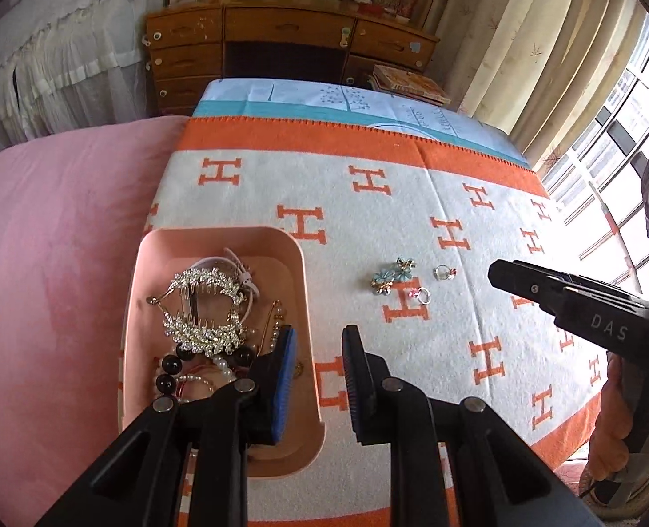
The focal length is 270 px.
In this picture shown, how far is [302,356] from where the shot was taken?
0.199 metres

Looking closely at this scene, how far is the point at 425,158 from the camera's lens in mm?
358

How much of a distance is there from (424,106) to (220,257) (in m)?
0.490

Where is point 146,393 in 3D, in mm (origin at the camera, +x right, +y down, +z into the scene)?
(-132, 98, 154)

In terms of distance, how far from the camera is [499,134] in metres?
0.489

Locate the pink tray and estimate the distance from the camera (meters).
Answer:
[150, 255], 0.186 meters

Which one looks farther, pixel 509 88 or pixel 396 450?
pixel 509 88

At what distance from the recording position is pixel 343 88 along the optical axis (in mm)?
427

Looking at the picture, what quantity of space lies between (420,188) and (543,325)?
0.810 ft

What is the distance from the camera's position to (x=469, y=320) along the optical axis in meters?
0.247

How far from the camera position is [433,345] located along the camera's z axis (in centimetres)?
22.8

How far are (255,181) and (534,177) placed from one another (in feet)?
1.807

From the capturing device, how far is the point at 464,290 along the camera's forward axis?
0.262 m

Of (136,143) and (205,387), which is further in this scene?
(136,143)

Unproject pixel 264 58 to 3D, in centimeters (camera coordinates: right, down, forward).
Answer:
(-24.1, -83.8, 86.8)

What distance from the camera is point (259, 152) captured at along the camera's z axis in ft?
0.996

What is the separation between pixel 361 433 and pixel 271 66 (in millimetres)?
1230

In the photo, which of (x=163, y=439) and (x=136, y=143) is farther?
(x=136, y=143)
